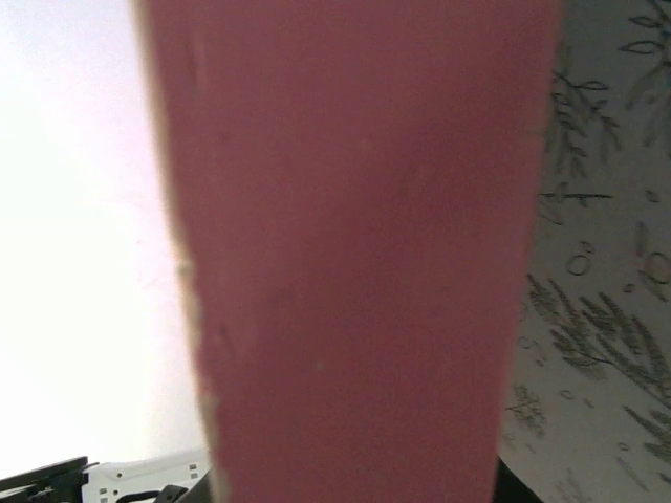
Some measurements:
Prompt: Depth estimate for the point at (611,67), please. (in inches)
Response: 3.4

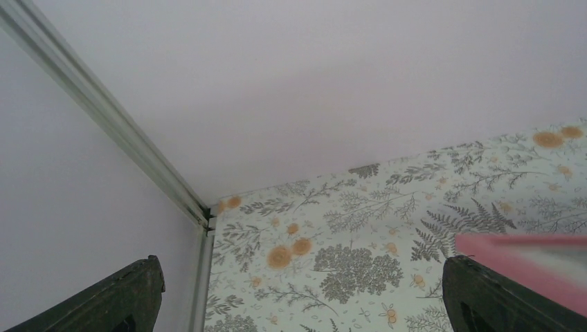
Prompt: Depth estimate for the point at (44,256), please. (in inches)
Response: 11.6

